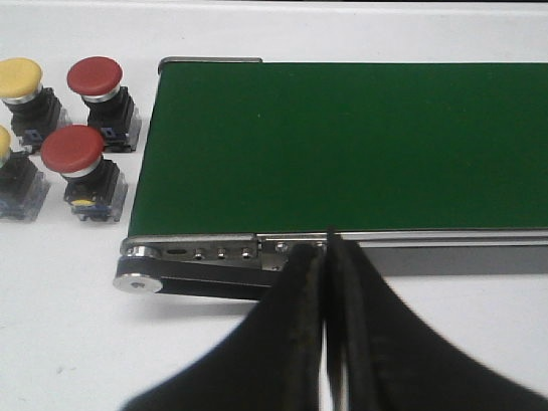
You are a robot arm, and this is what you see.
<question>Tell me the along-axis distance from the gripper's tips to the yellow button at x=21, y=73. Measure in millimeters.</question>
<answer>272 millimeters.</answer>
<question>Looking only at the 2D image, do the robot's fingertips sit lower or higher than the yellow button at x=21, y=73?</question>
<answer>Lower.</answer>
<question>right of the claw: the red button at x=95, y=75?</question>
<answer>No.</answer>
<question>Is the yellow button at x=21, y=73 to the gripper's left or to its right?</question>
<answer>Left.</answer>
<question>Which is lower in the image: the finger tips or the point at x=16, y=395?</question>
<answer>The point at x=16, y=395.</answer>
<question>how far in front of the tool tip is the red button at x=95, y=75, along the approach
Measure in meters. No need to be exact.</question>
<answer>0.27 meters.</answer>
